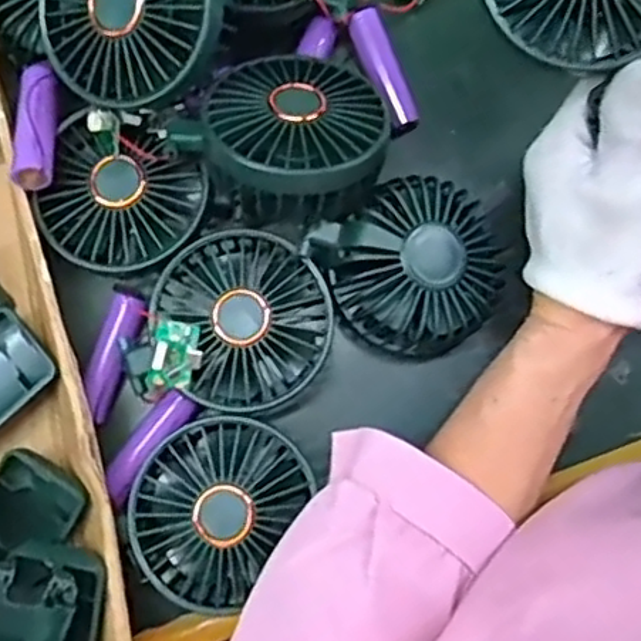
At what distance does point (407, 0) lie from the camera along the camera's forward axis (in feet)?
1.435

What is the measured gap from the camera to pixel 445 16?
44.3 centimetres

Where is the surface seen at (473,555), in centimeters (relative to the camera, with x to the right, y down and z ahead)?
(6.7, 10.0, 36.3)

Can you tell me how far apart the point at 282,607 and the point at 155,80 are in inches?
9.18

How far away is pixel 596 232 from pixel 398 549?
0.154m

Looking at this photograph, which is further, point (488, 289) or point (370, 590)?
point (488, 289)

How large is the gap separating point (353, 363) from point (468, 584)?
0.436 ft

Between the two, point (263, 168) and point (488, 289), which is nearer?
point (263, 168)

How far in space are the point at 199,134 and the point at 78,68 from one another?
0.205 ft

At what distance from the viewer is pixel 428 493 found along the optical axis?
1.176 ft

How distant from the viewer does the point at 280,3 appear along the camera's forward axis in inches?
15.35

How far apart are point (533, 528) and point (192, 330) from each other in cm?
17.8

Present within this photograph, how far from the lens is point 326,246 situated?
0.395 m

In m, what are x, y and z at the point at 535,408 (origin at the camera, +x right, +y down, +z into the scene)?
(0.095, 0.038, 0.365)

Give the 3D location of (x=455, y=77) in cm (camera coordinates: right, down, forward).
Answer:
(7.6, -13.8, 45.0)

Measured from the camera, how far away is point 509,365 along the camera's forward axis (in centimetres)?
36.4

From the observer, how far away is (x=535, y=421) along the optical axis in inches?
14.50

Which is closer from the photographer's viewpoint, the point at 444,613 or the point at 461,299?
the point at 444,613

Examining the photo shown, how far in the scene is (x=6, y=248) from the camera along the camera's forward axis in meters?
0.434

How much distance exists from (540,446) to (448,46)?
0.225 metres

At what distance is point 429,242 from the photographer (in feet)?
1.269
